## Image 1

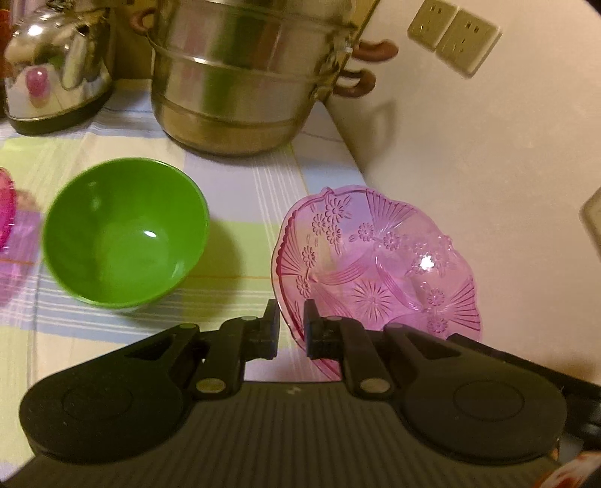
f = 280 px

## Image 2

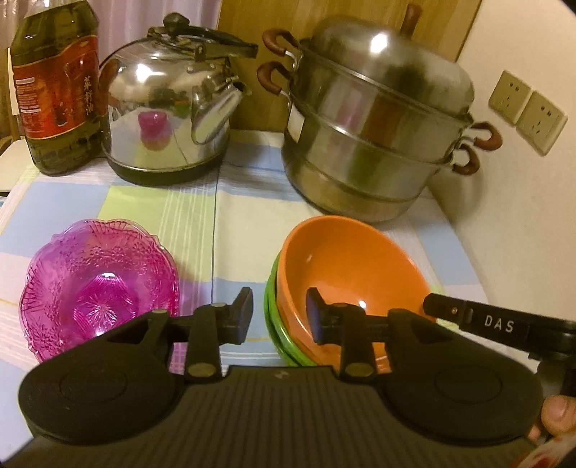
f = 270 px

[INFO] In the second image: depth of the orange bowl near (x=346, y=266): 24cm.
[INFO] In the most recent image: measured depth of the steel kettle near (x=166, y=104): 30cm.
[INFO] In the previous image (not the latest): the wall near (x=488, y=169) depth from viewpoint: 26cm.
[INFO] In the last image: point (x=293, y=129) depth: 37cm.
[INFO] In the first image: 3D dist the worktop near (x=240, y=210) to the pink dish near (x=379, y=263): 18cm.
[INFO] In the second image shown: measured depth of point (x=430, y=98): 26cm.
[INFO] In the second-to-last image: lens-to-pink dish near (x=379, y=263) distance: 24cm.
